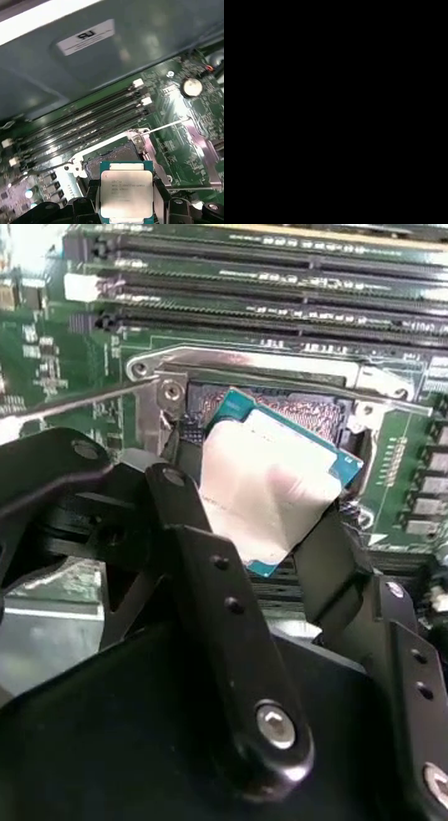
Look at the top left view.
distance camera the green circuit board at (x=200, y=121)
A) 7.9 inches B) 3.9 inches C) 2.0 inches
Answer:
A
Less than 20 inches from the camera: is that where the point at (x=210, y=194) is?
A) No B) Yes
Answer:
B
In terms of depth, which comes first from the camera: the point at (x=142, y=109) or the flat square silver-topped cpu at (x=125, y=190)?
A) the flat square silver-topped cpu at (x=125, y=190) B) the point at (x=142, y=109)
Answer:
A
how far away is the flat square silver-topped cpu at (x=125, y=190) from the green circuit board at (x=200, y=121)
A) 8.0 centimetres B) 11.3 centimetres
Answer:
B
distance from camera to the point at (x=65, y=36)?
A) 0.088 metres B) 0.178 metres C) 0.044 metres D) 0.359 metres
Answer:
A
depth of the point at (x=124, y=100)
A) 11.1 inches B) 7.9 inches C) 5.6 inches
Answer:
B
